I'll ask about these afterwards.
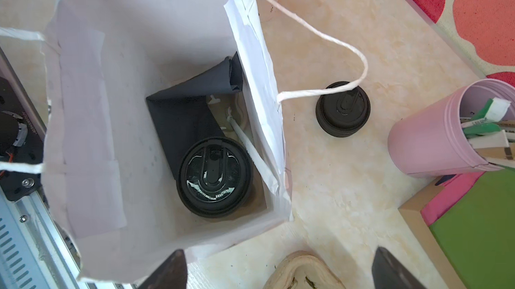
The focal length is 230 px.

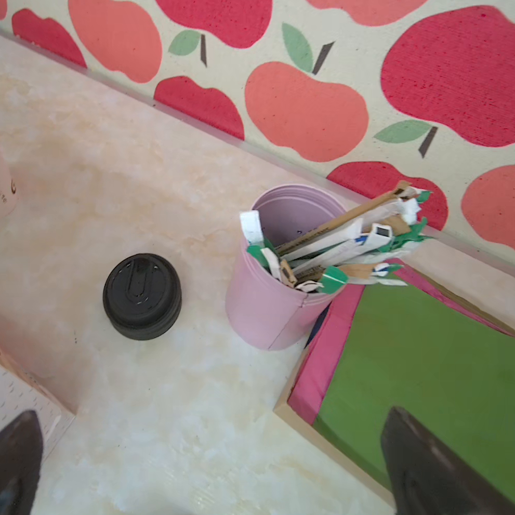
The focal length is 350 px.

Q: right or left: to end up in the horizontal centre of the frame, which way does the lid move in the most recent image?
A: Right
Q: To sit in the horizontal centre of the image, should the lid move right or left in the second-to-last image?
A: Left
